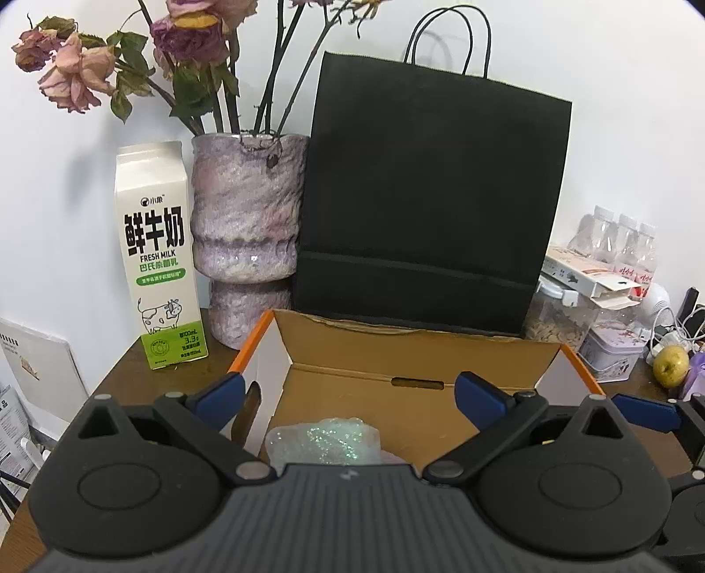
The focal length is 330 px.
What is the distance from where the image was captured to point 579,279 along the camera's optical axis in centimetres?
30.4

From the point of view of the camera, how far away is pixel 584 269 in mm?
314

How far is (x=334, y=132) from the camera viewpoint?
273mm

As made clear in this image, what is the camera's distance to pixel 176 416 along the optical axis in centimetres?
7.8

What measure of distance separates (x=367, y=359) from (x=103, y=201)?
0.465m

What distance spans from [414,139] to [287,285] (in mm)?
195

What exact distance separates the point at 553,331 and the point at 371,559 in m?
0.390

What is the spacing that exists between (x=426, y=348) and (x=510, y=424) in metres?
0.250

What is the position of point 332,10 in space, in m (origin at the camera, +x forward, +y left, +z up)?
(0.285, 0.022, 0.339)

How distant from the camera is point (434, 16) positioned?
0.284 metres

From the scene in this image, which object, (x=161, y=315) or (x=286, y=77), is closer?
(x=161, y=315)

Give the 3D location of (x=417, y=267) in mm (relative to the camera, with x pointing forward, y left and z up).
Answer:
(319, -66, 25)

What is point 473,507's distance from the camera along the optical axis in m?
0.048

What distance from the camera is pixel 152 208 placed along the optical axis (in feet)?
0.818

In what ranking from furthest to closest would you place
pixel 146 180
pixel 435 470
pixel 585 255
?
pixel 585 255 → pixel 146 180 → pixel 435 470

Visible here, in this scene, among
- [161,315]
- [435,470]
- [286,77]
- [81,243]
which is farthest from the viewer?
[81,243]

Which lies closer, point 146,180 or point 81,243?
point 146,180

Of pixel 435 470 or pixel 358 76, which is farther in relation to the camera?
pixel 358 76

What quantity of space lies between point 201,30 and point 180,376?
0.321 metres

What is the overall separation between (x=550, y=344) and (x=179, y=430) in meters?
0.355

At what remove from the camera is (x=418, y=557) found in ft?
0.121

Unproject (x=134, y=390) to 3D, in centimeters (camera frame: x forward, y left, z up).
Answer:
(27.6, 22.4, -10.0)

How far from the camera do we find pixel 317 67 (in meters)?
0.325
